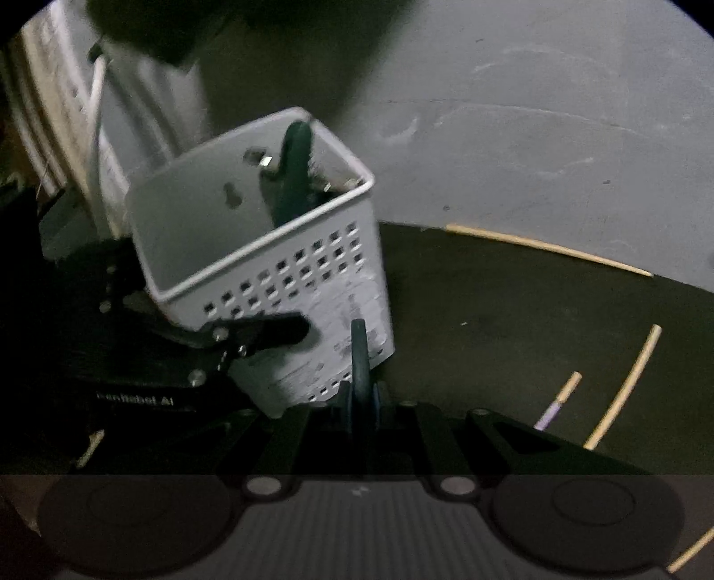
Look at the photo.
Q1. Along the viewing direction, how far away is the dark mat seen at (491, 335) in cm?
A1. Approximately 24.7 cm.

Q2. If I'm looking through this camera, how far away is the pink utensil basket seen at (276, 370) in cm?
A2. I don't see a pink utensil basket.

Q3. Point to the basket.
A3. (268, 268)

